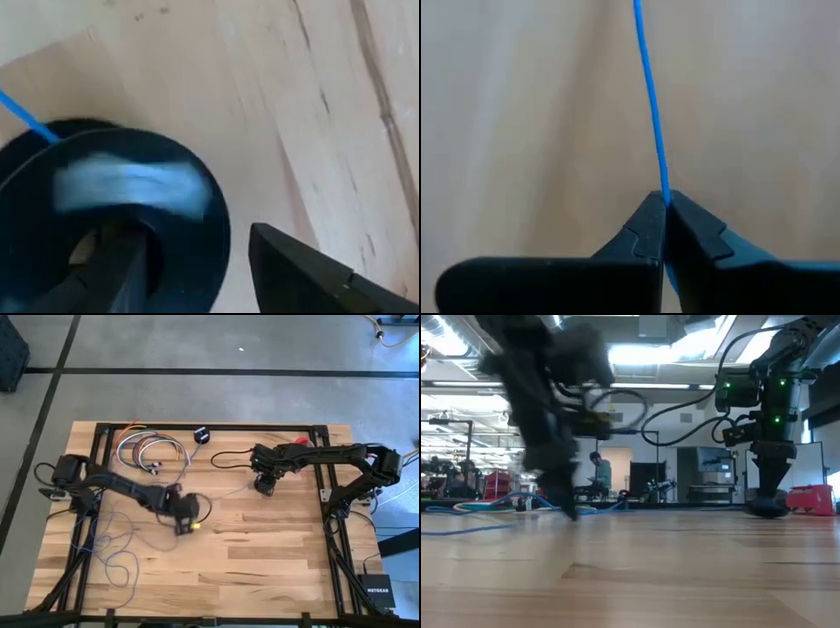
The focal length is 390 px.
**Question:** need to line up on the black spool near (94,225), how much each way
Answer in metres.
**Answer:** 0.028 metres left / 0.009 metres up

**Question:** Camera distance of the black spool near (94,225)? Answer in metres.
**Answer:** 0.099 metres

